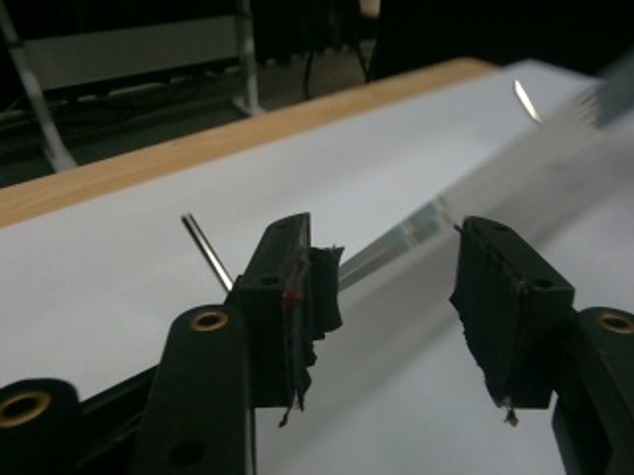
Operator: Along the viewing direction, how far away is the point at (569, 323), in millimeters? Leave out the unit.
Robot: 70
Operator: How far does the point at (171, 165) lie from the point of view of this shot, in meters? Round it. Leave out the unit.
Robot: 0.38
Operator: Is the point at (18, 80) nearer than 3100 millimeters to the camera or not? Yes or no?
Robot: Yes.
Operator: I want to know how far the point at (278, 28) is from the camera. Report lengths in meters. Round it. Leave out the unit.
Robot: 1.99
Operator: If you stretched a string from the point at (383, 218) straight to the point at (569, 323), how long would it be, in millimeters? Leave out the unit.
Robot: 225
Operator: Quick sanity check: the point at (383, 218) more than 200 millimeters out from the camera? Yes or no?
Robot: Yes.
